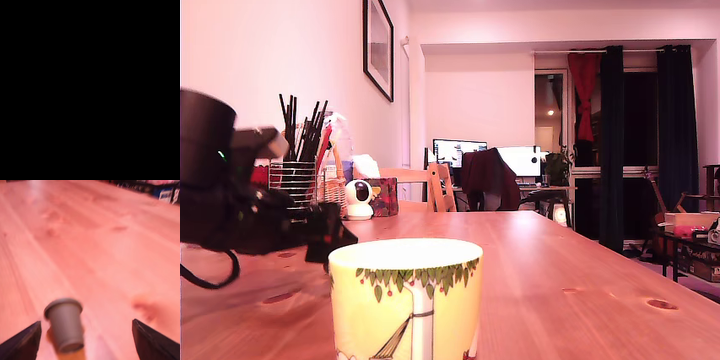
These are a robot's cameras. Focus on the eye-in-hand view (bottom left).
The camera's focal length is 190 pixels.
Please work out how wide the coffee capsule at pixel (64, 325) is. Give it in millimeters. Answer in JSON.
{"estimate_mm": 27}
Depth reading at the coffee capsule at pixel (64, 325), in millimeters? Answer in JSON.
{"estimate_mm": 156}
Tell me how long the coffee capsule at pixel (64, 325) is, end to end. Give it in millimeters. Answer in JSON.
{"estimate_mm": 44}
